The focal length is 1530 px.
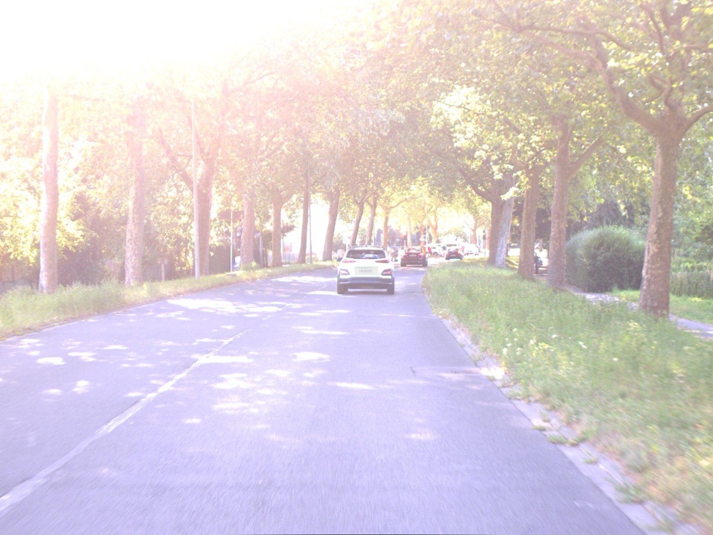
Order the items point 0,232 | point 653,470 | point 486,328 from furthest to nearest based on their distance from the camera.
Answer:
point 0,232 > point 486,328 > point 653,470

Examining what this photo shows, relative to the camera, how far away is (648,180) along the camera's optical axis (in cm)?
4947

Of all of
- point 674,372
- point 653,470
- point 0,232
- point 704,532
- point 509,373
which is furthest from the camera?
point 0,232

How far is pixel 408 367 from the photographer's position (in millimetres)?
19969

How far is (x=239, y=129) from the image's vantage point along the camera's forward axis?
66870mm

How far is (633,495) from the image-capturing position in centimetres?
942

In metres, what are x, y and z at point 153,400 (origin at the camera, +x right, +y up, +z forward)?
(-2.04, -1.33, 15.32)

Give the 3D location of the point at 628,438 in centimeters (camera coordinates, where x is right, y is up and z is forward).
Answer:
(206, -129, 1153)

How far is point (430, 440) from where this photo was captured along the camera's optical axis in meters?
12.2

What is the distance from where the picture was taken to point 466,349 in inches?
910

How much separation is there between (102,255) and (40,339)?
43001mm

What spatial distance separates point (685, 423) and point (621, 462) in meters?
1.00

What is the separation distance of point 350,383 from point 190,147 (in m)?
46.9

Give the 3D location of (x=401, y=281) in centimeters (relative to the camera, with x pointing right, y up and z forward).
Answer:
(140, -42, 4776)

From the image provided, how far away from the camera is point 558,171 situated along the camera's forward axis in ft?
180

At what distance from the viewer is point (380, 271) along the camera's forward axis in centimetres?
4744

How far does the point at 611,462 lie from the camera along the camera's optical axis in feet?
35.8

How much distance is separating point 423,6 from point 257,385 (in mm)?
14908

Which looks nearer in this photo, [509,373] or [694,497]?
[694,497]

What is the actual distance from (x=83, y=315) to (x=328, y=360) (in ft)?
38.0

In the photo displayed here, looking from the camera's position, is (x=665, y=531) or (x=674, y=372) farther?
(x=674, y=372)

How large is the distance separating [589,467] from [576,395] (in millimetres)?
3537

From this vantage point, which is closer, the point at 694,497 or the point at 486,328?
the point at 694,497
